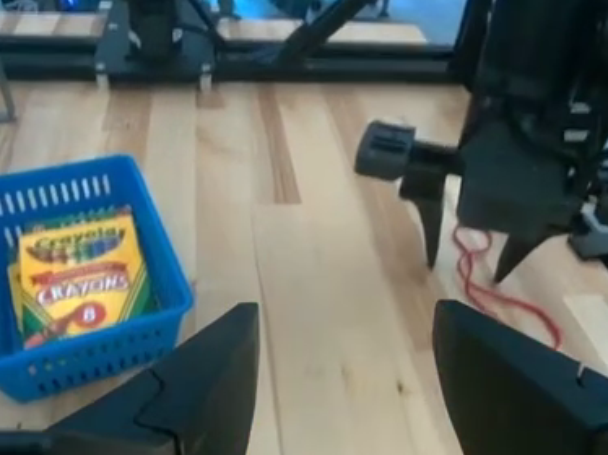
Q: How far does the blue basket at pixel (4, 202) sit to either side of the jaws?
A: left: 8.4 inches
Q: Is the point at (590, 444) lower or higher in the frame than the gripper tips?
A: lower
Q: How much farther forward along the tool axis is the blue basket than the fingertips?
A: 9.4 inches
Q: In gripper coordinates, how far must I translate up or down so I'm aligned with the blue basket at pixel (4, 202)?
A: down: 1.8 inches
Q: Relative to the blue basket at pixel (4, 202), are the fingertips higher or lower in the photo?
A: lower
